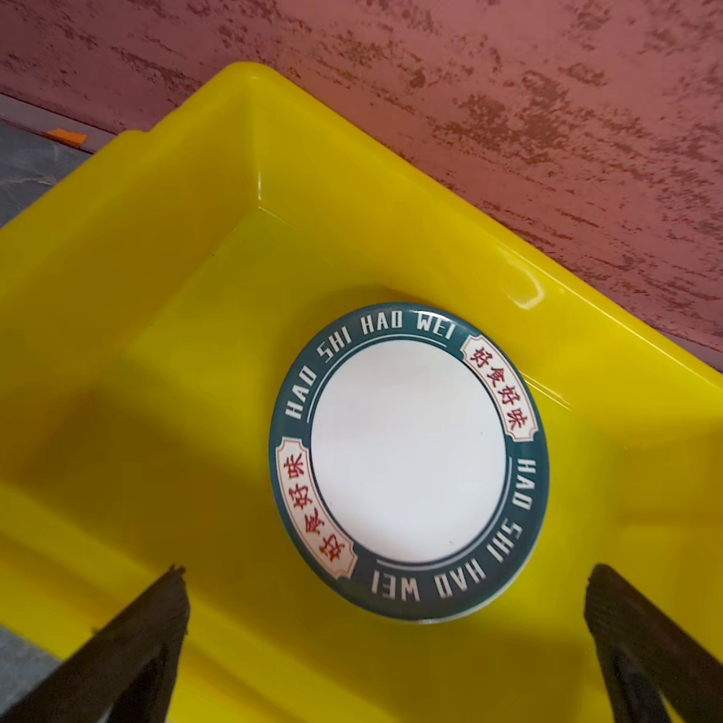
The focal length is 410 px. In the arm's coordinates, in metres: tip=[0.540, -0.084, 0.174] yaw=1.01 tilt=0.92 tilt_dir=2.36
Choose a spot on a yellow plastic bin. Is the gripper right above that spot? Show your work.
Yellow plastic bin: at (172, 249)
Spot straight below the gripper: (316, 573)
Offset right in the image: about -0.094 m
Offset up in the image: about 0.159 m
Image right, in the arm's axes = (cos(yaw), sin(yaw)) = (cos(1.01), sin(1.01)) = (0.532, 0.847)
Image up, in the arm's axes = (-sin(yaw), cos(yaw)) = (-0.847, 0.532)
Move = offset right * image right + offset up * image up = -0.094 * (0.532, 0.847) + 0.159 * (-0.847, 0.532) = (-0.185, 0.005) m
Target = tip + move = (0.540, -0.084) + (-0.185, 0.005) = (0.355, -0.079) m
Length of the move = sqrt((-0.185)^2 + 0.005^2) = 0.185 m
Lined up (within 0.02 m)? 0.185 >= 0.02, so no
